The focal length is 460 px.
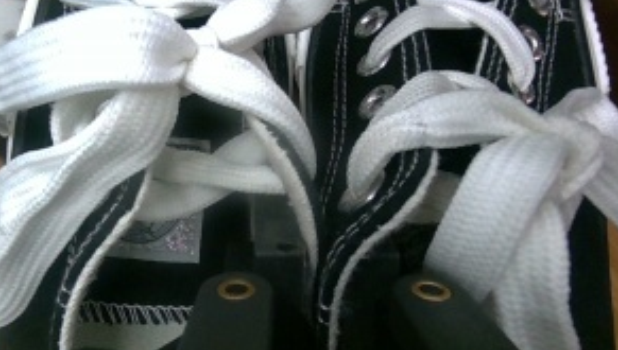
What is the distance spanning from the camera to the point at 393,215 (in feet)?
0.29

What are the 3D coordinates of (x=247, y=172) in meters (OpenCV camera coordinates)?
(-0.013, 0.000, 0.096)

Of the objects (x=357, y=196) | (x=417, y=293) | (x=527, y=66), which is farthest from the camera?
(x=527, y=66)

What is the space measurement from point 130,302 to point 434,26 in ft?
0.34

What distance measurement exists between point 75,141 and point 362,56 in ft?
0.26

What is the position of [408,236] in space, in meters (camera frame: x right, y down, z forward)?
(0.020, 0.012, 0.094)

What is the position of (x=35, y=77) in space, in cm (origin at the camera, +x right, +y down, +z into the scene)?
(-4.8, -1.7, 7.7)

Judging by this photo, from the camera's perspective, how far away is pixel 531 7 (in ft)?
0.44

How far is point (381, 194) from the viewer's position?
3.68 inches

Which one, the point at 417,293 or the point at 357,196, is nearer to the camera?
the point at 417,293

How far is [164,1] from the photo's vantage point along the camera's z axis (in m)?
0.12

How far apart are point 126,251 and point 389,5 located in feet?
0.31

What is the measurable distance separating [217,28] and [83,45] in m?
0.03

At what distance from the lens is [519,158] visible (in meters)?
0.09

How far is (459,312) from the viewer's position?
0.07 metres

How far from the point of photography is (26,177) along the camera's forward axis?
0.08m

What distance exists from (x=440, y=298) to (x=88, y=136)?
0.213 ft

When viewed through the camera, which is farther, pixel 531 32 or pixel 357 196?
pixel 531 32

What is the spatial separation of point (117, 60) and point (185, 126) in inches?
1.34

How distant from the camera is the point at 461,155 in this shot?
0.307 ft

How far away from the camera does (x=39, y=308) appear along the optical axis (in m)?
0.09

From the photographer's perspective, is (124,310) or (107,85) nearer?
(107,85)

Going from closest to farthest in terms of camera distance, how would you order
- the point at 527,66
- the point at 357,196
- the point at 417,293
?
the point at 417,293
the point at 357,196
the point at 527,66
